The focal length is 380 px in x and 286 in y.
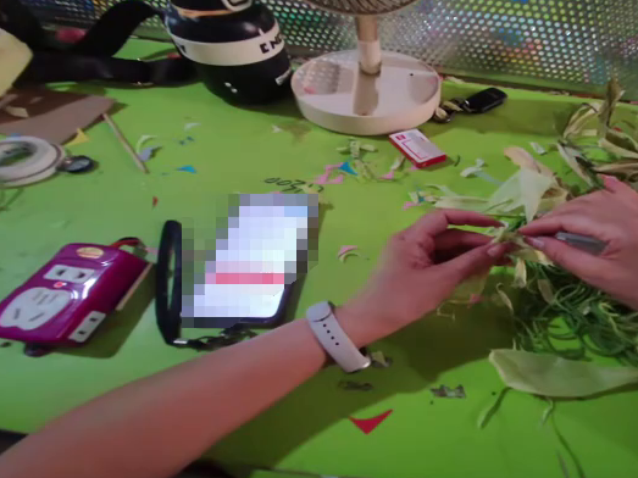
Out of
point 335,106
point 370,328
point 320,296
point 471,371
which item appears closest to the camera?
point 370,328

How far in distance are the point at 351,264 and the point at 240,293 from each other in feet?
0.321

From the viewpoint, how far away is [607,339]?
0.266 metres

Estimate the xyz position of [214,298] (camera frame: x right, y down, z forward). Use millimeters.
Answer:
(-81, 66, 374)

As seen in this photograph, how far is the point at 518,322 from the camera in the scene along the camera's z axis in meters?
0.293

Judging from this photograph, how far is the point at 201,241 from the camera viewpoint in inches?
17.12

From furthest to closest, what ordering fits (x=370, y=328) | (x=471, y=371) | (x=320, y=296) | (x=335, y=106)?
(x=335, y=106) > (x=320, y=296) > (x=471, y=371) > (x=370, y=328)

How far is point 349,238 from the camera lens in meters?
0.386

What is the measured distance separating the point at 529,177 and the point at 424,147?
0.133 m

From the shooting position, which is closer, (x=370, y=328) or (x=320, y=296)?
(x=370, y=328)

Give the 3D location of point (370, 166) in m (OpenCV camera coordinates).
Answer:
(0.059, -0.111, 0.437)

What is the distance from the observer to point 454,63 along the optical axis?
1.645 ft

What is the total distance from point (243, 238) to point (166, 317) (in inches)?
4.92

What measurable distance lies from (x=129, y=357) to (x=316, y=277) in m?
0.153

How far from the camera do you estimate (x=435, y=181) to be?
1.337 feet

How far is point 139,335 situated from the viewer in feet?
1.211

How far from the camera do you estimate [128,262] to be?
393mm

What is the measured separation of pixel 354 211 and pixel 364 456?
0.267m

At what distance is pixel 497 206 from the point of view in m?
0.365

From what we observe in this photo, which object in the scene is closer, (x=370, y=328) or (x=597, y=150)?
(x=370, y=328)

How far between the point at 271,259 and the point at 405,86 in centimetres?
32.0

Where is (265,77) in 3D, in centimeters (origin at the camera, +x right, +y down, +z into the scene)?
(-5.9, -25.5, 48.2)

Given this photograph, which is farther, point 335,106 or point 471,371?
point 335,106
